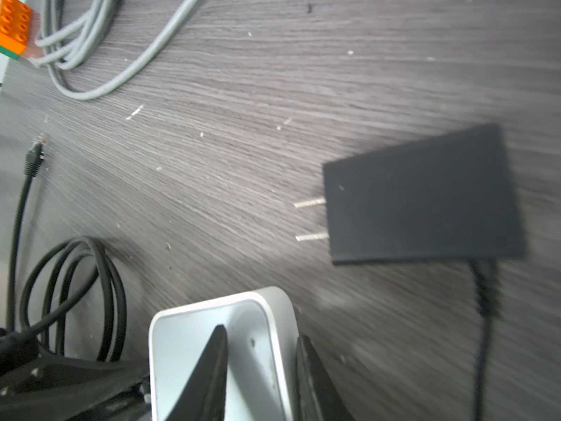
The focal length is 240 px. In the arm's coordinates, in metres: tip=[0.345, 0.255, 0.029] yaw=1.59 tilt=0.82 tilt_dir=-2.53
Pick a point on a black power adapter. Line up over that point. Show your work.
Black power adapter: at (419, 200)
Where the gripper would land: (265, 347)
Gap right in the picture ≈ 0.057 m
Gap up in the picture ≈ 0.048 m
Picture right, in the arm's axes = (cos(yaw), sin(yaw)) = (cos(1.59), sin(1.59)) = (-0.019, 1.000)
Picture up, in the arm's axes = (-sin(yaw), cos(yaw)) = (-1.000, -0.019)
Move = gap right × picture right + gap up × picture up = 0.057 × (-0.019, 1.000) + 0.048 × (-1.000, -0.019) = (-0.049, 0.056) m
New position = tip + move = (0.345, 0.255) + (-0.049, 0.056) = (0.296, 0.311) m
Length of the move = √((-0.049)² + 0.056²) = 0.074 m
Lined up to begin with (within 0.02 m)? 0.074 ≥ 0.02, so no
